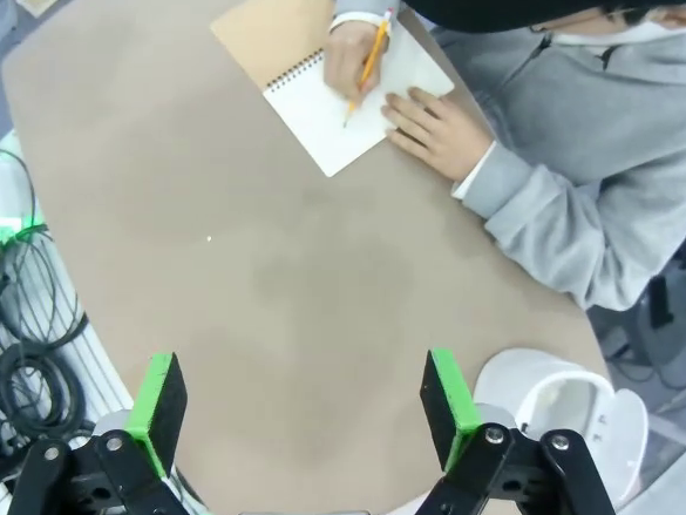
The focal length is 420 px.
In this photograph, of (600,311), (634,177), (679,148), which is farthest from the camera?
(600,311)

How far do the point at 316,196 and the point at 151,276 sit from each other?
236mm

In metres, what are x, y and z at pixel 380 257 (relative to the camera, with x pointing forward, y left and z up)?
(0.521, -0.046, 0.000)

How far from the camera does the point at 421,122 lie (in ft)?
1.608

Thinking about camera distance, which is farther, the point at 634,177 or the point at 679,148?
the point at 634,177

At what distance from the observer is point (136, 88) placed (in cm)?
51.5

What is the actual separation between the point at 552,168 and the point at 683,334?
1011 millimetres

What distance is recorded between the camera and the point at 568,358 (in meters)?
0.527

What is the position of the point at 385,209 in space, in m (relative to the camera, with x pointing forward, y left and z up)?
(0.522, -0.052, 0.059)

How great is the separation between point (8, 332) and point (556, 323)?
942mm

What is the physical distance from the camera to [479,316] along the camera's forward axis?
524 mm

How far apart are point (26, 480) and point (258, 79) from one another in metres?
0.532

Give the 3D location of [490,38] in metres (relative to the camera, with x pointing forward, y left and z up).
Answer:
(0.507, -0.202, 0.299)

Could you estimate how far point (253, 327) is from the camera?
0.517 metres

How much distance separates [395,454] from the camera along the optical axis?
0.520 meters

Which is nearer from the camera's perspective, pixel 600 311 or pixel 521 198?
pixel 521 198

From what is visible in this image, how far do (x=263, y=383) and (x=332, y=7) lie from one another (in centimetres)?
51.0

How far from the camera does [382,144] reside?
522 millimetres

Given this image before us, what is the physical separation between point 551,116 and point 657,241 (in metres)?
0.204

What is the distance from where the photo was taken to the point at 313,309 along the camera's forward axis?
1.703 feet

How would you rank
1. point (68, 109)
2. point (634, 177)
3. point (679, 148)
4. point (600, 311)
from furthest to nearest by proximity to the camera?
point (600, 311) > point (68, 109) > point (634, 177) > point (679, 148)

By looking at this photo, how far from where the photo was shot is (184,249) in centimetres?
51.6

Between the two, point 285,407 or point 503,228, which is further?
point 285,407
